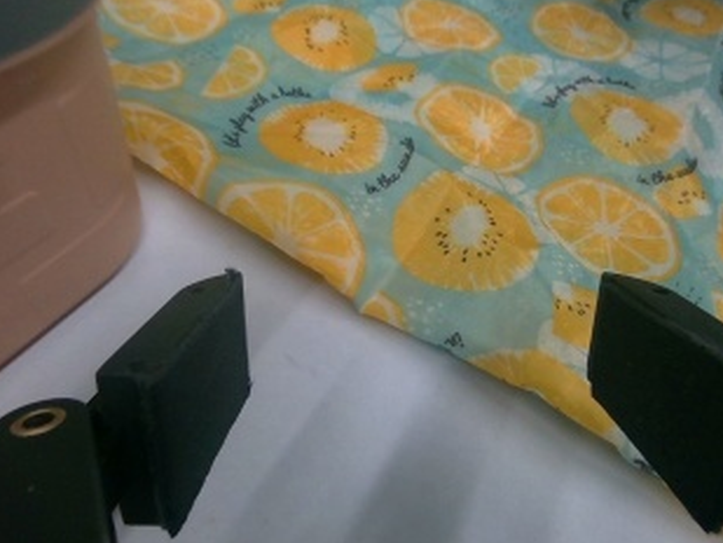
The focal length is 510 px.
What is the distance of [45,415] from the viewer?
0.063 meters

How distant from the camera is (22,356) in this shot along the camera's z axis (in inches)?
5.16

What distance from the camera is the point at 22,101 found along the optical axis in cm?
9.1

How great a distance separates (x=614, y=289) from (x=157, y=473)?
0.078 meters

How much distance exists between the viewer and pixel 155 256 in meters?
0.153

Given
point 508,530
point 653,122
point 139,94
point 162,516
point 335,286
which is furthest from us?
point 653,122

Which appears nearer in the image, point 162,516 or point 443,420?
point 162,516

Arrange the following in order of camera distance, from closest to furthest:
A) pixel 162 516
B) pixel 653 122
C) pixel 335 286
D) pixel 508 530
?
pixel 162 516, pixel 508 530, pixel 335 286, pixel 653 122

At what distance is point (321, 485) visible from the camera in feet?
0.398

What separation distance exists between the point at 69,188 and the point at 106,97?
2.2 cm

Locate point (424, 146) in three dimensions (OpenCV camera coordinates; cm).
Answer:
(2.3, -4.6, 18.4)

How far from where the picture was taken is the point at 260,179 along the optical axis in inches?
6.20

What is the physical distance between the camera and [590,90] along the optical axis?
0.724 feet

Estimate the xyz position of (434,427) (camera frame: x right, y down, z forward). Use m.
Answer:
(0.019, 0.041, 0.133)

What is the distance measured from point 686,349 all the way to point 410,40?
0.658 feet

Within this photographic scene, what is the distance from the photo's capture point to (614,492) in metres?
0.128

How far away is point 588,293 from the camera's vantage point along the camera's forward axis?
15.0cm

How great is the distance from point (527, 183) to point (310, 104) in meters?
0.087

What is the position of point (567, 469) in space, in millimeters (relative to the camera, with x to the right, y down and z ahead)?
(54, 51, 130)

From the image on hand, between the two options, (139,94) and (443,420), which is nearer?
(443,420)

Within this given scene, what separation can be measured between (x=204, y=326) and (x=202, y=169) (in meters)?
0.095

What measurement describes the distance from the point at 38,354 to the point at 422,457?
102 mm
